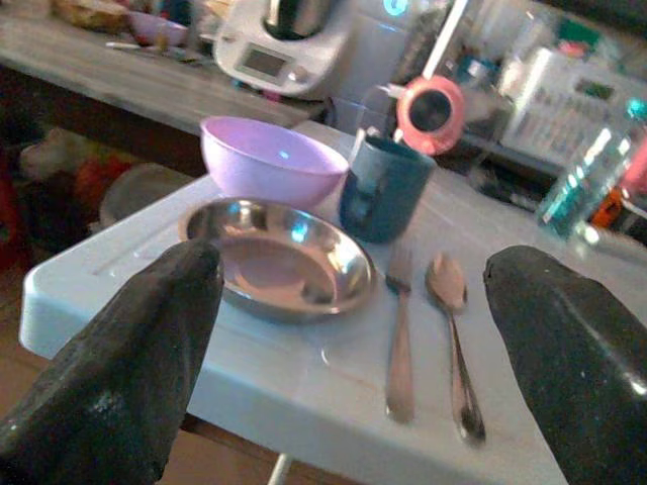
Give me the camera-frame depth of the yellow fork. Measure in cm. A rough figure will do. I don't see any yellow fork in this image.
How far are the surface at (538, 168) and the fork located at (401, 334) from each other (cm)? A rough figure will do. approximately 68 centimetres
